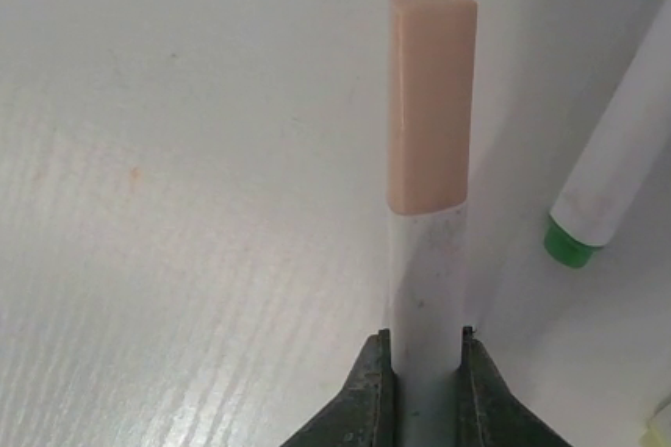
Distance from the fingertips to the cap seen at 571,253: 3.8 centimeters.
